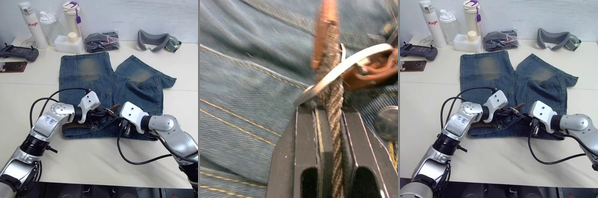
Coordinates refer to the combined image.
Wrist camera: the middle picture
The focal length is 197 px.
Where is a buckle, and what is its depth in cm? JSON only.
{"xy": [356, 58], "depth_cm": 7.5}
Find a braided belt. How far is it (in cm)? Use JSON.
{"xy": [336, 154], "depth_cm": 6.4}
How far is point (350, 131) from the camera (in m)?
0.067
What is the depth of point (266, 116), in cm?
10.0
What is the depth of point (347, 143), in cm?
6.4
